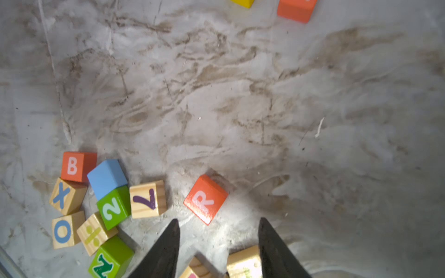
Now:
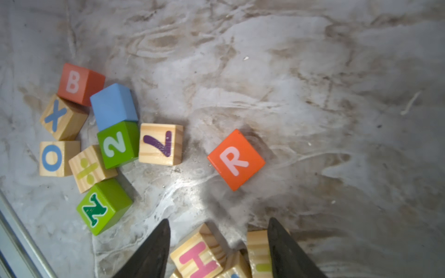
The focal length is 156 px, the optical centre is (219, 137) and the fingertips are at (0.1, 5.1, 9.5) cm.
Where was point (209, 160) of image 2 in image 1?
[186, 205]
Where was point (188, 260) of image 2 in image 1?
out of view
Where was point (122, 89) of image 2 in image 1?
[111, 162]
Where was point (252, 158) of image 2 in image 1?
[216, 196]
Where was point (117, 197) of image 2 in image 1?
[119, 252]
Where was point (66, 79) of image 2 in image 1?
[67, 165]
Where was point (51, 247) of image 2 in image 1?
out of view
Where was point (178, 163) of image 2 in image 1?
[164, 211]
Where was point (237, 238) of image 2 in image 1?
[222, 262]
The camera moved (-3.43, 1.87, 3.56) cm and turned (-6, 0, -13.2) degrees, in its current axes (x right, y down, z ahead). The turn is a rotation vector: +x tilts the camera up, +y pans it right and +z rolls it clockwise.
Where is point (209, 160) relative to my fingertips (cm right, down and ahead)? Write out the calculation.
In image 1: (186, 205)
Lens distortion: small
Without the rotation = (186, 205) rotated by (6, 0, 13.2) degrees = (175, 178)
Shift in x = 175 - 209 = -34 px
Pixels from centre = 175 - 219 = -44 px
Depth = (focal length * move right - pixels from centre * move ahead) / shift = (156 * (-3.43) - (-44) * 3.56) / (-34) = (-535.08 - (-156.64)) / (-34) = -378.44 / (-34) = 11.1 cm
Right of the camera = (x - centre x) * depth / focal length = (209 - 219) * 11.1 / 156 = -0.7 cm
Down from the camera = (y - centre y) * depth / focal length = (160 - 137) * 11.1 / 156 = 1.6 cm
Offset = (right, down, depth) - fingertips = (-0.7, 1.6, 11.1) - (0.1, 5.1, 9.5) = (-0.8, -3.5, 1.6) cm
Would closing now pinch that exact spot? no
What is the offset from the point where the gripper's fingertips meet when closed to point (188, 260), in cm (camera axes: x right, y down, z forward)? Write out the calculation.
In image 1: out of view, so can't triangulate
Depth by eye: about 11.3 cm
Right of the camera: about -2.2 cm
Down from the camera: about 8.3 cm
Offset = (right, down, depth) - fingertips = (-2.2, 8.3, 11.3) - (0.1, 5.1, 9.5) = (-2.3, 3.2, 1.8) cm
Would closing now pinch that exact spot? no
